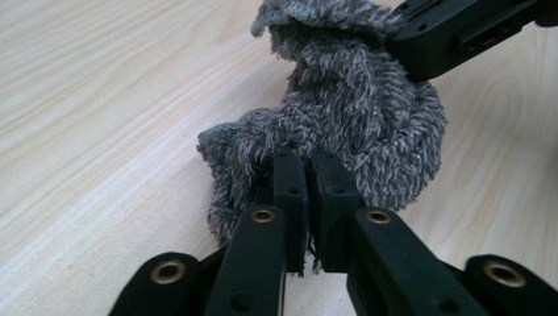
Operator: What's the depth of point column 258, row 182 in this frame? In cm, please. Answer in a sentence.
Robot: Measured from the camera, point column 258, row 182 is 9.5 centimeters away.
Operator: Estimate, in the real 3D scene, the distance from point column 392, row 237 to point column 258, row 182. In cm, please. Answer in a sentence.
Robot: The distance from point column 392, row 237 to point column 258, row 182 is 4.7 centimeters.
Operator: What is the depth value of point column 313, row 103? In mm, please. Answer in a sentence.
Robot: From the lens, point column 313, row 103 is about 102 millimeters away.
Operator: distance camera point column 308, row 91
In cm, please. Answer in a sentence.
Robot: From the viewpoint of this photo, point column 308, row 91 is 10.4 centimeters away.
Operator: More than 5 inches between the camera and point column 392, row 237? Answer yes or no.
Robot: No.
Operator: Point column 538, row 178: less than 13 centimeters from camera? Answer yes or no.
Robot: No.
